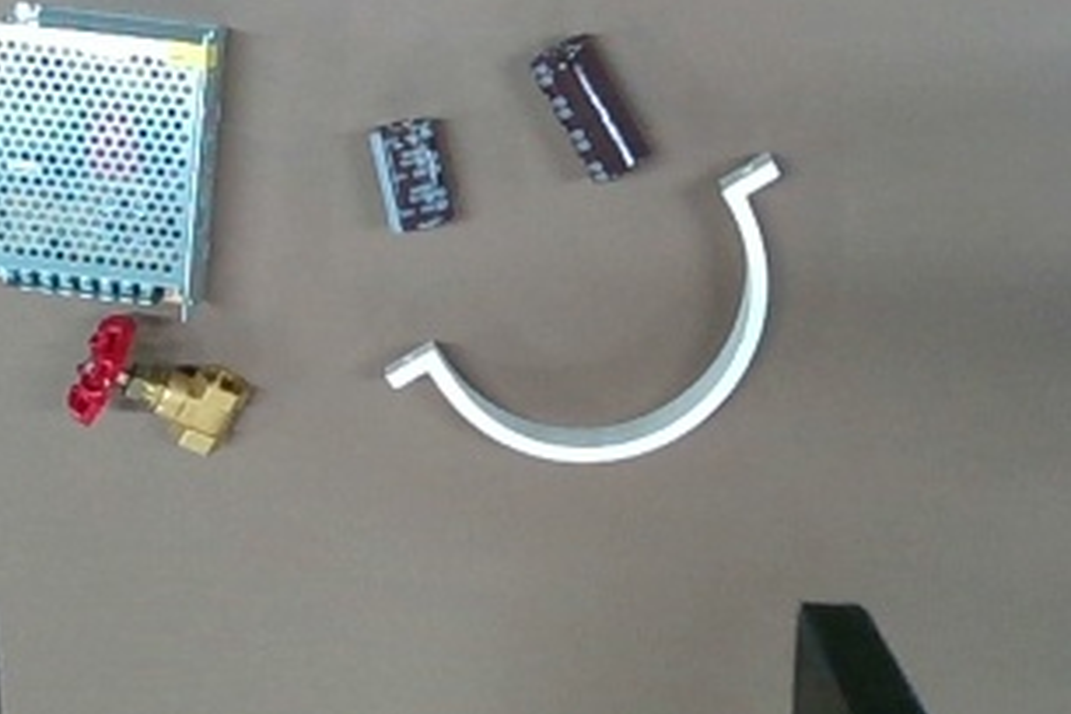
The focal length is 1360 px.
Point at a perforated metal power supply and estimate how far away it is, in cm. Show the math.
Pixel: (99, 106)
Edge pixels: (82, 294), (105, 15)
Span in pixels = sqrt((105 - 82)^2 + (294 - 15)^2) = 280 px
True span ≈ 12.4 cm
Distance from the camera = focal length * true span / span in pixels = 1360 * 12.4 / 280 = 60.2 cm
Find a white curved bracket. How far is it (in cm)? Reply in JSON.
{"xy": [582, 446], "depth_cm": 62.0}
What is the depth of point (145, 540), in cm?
65.9
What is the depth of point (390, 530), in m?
0.652
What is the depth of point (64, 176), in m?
0.596
